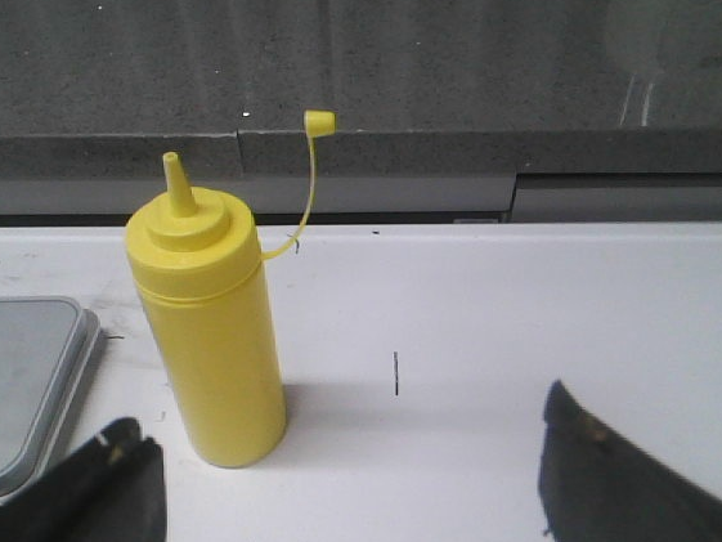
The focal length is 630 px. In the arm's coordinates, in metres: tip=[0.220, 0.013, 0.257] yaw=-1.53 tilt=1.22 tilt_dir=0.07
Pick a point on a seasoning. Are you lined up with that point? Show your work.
Seasoning: at (211, 345)
Where the gripper would land if lowered straight down: below the picture
Offset right in the picture ~ -0.074 m
Offset up in the picture ~ 0.148 m
Picture right, in the arm's axes = (cos(yaw), sin(yaw)) = (cos(-1.53), sin(-1.53)) = (0.041, -0.999)
Picture up, in the arm's axes = (-sin(yaw), cos(yaw)) = (0.999, 0.041)
Move = offset right * picture right + offset up * picture up = -0.074 * (0.041, -0.999) + 0.148 * (0.999, 0.041) = (0.145, 0.080) m
Goal = tip + move = (0.220, 0.013) + (0.145, 0.080) = (0.365, 0.093) m
Length of the move = sqrt(0.145**2 + 0.080**2) = 0.166 m
Lined up (within 0.02 m)? 0.166 >= 0.02, so no
